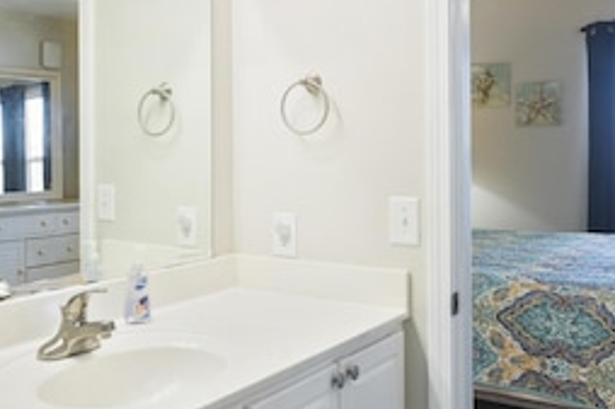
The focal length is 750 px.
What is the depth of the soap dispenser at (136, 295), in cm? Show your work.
Endpoints: (137, 264), (137, 325)
Physical size ≈ 14.7 cm
Size in pixels = 325 - 264 = 61 px
Depth = focal length * physical size / size in pixels = 750 * 14.7 / 61 = 180.7 cm
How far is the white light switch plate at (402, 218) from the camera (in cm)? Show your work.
Endpoints: (404, 196), (404, 246)
Physical size ≈ 12.9 cm
Size in pixels = 246 - 196 = 50 px
Depth = focal length * physical size / size in pixels = 750 * 12.9 / 50 = 193.5 cm
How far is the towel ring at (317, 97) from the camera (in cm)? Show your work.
Endpoints: (308, 75), (308, 136)
Physical size ≈ 17.1 cm
Size in pixels = 136 - 75 = 61 px
Depth = focal length * physical size / size in pixels = 750 * 17.1 / 61 = 210.2 cm
